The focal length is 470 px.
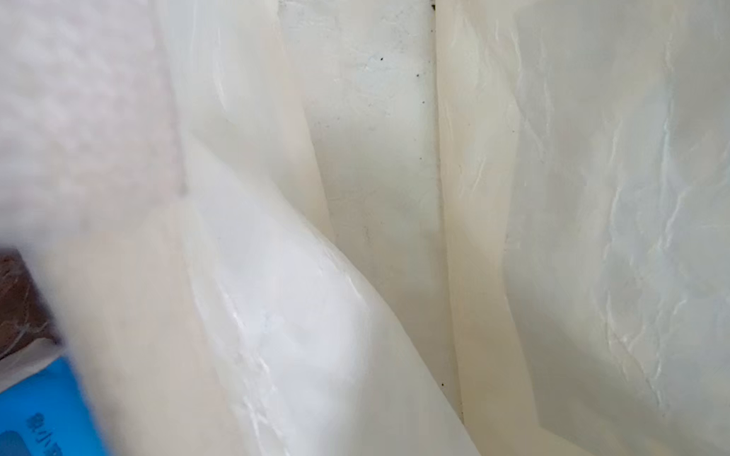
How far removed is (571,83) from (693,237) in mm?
75

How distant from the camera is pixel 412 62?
0.918ft

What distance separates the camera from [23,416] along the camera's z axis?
119 mm

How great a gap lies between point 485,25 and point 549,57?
3.9 cm

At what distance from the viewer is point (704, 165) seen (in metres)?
0.20

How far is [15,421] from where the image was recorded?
118mm

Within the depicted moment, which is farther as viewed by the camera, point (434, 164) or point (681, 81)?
point (434, 164)

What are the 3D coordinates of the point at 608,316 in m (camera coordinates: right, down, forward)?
(0.109, 0.039, 0.240)

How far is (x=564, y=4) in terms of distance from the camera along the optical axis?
0.22m

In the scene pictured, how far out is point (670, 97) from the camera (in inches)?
7.90

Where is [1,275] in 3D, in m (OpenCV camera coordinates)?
(-0.150, 0.018, 0.172)

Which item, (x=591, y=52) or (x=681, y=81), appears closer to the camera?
(x=681, y=81)

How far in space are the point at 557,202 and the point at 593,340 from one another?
0.213 ft

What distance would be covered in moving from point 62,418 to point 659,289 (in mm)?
233

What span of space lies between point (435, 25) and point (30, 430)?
10.43 inches

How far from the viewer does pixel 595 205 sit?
0.23 m

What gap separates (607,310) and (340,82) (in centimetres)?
16.7

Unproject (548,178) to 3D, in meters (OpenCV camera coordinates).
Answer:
(0.084, -0.021, 0.248)

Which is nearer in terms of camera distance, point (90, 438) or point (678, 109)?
point (90, 438)

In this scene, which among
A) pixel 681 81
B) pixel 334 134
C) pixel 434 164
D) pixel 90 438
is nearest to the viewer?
pixel 90 438

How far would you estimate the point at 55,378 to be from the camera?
0.13 meters

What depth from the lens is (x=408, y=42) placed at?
280mm

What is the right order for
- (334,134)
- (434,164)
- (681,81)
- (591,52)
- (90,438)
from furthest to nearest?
(434,164)
(334,134)
(591,52)
(681,81)
(90,438)
